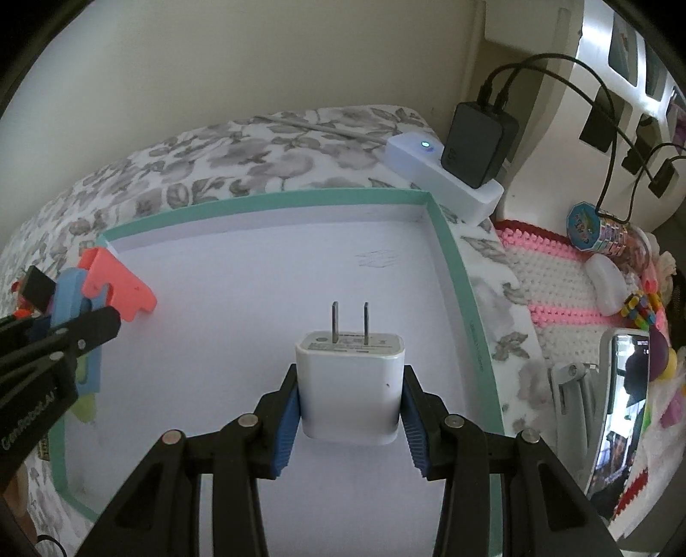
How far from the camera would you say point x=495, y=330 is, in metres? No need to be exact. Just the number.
0.15

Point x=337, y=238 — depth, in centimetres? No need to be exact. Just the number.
18

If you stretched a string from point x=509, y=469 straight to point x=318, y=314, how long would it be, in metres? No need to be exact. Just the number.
0.13

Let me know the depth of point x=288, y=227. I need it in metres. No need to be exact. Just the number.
0.19

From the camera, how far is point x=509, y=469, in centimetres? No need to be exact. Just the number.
6

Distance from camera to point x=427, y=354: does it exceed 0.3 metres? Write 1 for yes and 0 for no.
0

